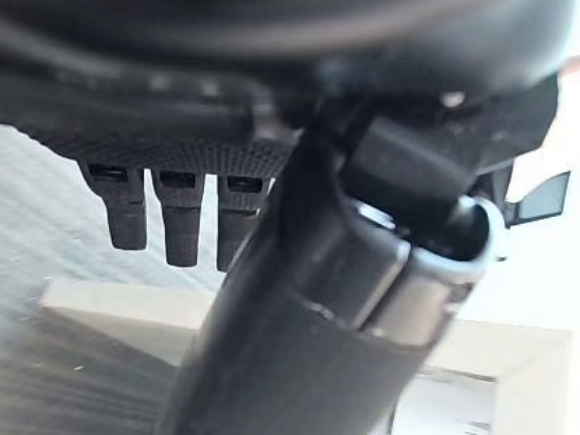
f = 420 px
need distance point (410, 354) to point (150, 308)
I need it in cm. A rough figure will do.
62 cm

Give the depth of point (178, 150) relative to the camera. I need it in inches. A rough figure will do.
3 in

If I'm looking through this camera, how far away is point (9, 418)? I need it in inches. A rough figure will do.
26 in

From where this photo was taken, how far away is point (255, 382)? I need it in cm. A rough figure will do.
6 cm

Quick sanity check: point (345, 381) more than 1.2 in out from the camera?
yes

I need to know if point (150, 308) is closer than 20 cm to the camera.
no

